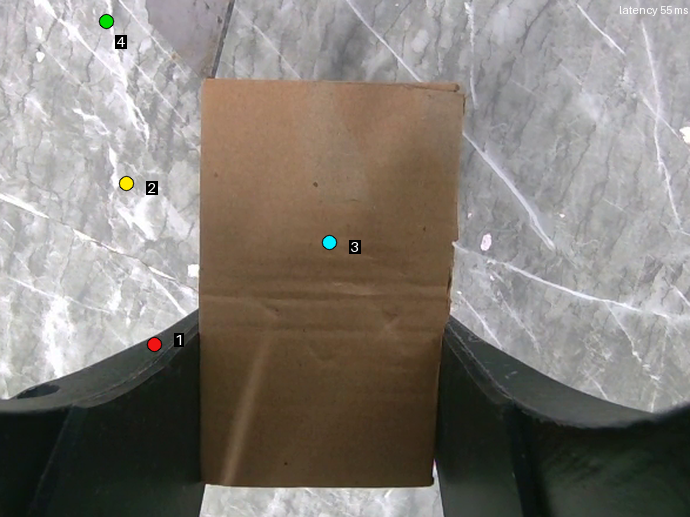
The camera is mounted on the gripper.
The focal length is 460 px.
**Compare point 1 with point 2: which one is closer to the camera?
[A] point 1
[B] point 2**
[A] point 1

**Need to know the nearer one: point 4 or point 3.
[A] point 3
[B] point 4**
[A] point 3

